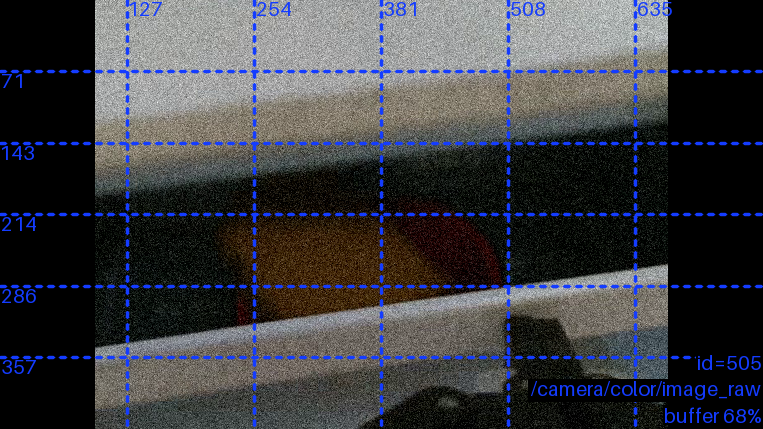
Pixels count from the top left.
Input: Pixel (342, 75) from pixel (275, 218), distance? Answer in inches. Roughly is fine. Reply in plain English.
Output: About 7 inches.
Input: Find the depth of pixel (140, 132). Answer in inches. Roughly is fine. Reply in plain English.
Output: Somewhere near 9 inches.
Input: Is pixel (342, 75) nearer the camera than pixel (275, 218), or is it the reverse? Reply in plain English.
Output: Pixel (342, 75) sits closer.
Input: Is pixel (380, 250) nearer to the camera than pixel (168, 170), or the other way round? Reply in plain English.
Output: Pixel (168, 170), by the look of it.
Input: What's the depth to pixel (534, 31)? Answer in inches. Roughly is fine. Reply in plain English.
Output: Roughly 9 inches from the viewpoint.
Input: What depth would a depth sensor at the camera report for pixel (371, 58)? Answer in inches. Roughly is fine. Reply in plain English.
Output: The camera is 9 inches from pixel (371, 58).
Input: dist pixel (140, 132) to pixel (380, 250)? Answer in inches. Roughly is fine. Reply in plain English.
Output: Close to 7 inches.
